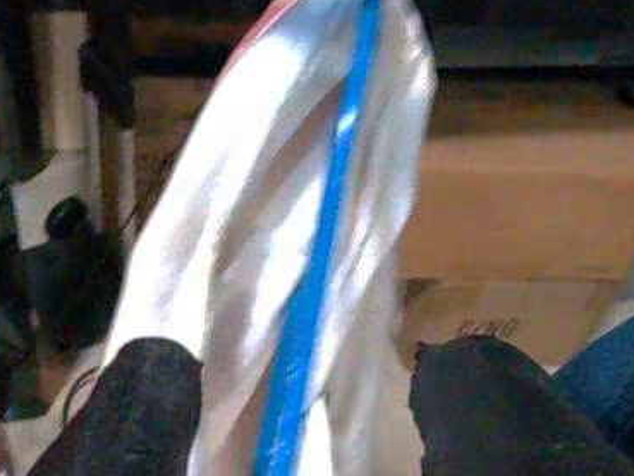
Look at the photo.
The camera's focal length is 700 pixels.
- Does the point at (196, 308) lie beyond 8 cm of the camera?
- yes
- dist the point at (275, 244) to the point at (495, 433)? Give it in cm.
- roughly 8.7 cm
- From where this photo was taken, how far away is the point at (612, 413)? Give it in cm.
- roughly 28.6 cm
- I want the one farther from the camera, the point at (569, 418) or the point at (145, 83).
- the point at (145, 83)
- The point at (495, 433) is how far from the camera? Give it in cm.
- roughly 7.7 cm
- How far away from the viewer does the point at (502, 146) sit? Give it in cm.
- roughly 101.5 cm
